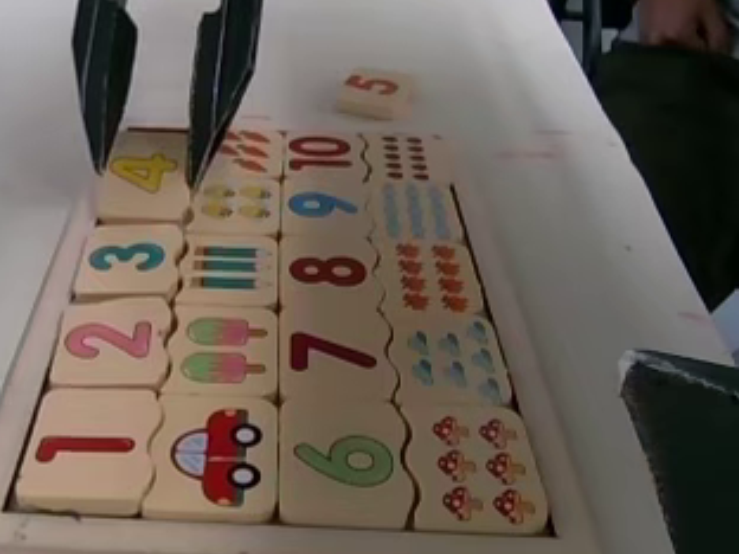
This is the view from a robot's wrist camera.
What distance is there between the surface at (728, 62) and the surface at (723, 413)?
0.980 m
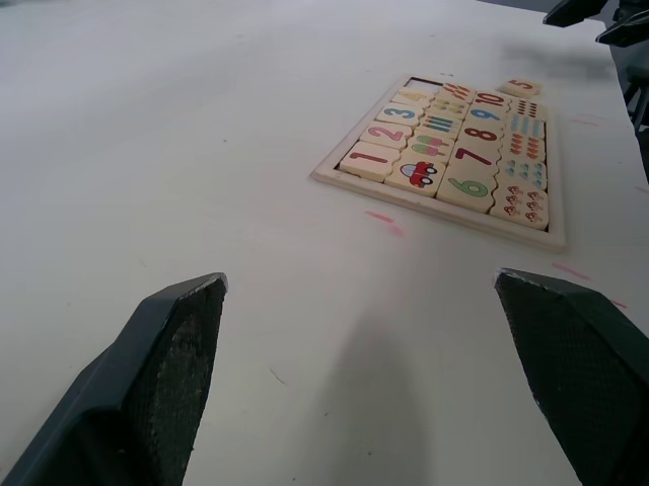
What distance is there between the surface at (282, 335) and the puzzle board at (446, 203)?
0.116 m
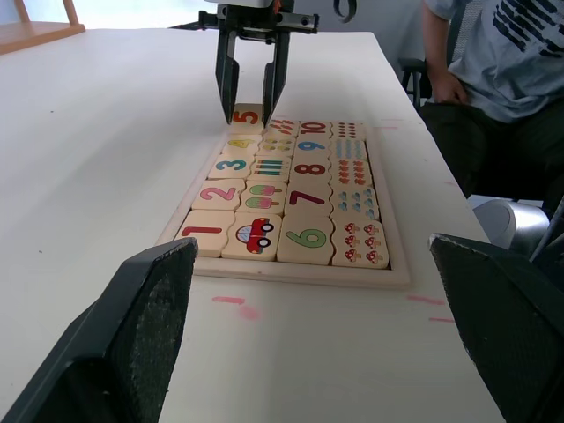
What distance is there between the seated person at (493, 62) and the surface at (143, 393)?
1.056 m
